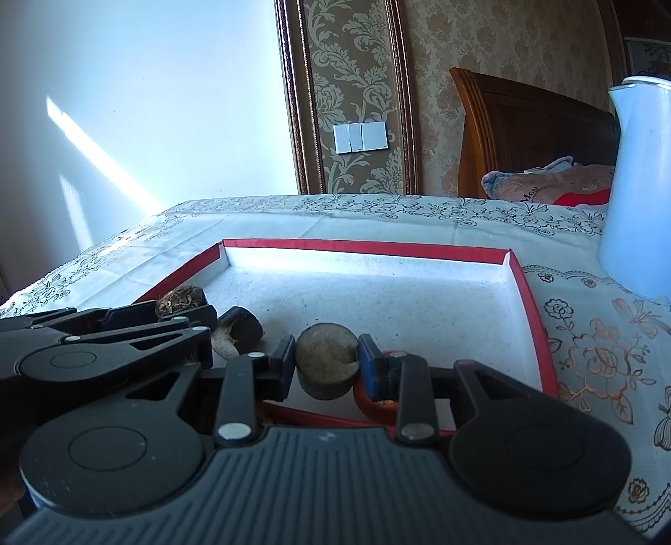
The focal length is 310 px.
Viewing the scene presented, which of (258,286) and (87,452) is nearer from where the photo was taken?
(87,452)

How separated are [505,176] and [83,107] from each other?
4.768 feet

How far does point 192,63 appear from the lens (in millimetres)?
724

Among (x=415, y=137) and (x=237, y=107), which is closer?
(x=237, y=107)

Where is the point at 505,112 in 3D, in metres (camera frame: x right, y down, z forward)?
(0.711, -0.603, 0.980)

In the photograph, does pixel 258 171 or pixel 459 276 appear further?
pixel 258 171

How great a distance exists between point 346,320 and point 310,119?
2.463 feet

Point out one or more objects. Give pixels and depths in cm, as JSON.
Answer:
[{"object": "brownish round chestnut", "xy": [326, 364], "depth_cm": 12.5}, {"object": "loose chestnut", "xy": [236, 330], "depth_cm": 21.0}]

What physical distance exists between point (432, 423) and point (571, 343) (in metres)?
0.207

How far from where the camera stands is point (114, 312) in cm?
16.1

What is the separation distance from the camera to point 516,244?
13.32 inches

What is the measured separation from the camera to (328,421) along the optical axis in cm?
12.4

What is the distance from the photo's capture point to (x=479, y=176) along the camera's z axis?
1.004 metres

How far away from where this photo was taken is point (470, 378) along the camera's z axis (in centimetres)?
7.4

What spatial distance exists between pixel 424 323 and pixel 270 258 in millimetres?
185

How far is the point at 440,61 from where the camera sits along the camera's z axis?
0.932 m

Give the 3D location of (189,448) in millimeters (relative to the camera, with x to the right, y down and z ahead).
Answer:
(-26, 35, 48)

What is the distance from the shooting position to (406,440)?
0.177 feet
